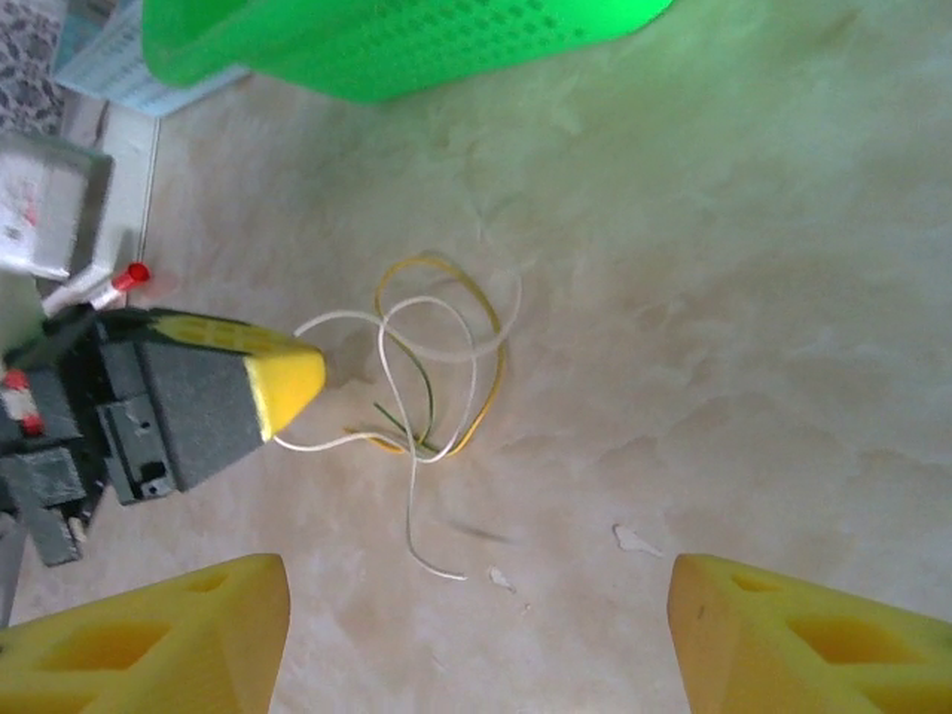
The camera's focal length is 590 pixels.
distance, fingertips to the white scrap @ (635, 542):
9.2 centimetres
